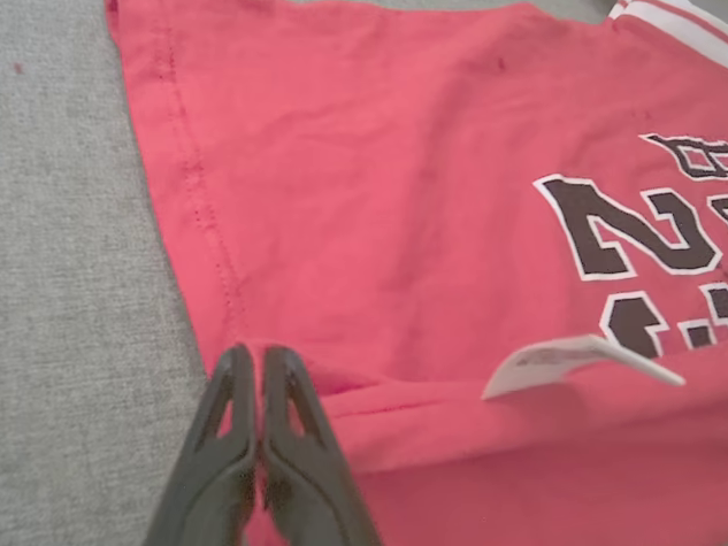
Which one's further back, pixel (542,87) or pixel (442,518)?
pixel (542,87)

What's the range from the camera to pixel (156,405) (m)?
0.129 meters

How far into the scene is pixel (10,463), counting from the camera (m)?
0.109 meters

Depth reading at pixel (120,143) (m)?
0.161 meters

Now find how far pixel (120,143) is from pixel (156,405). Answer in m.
0.083 meters

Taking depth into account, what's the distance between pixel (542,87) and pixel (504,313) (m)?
0.120 meters

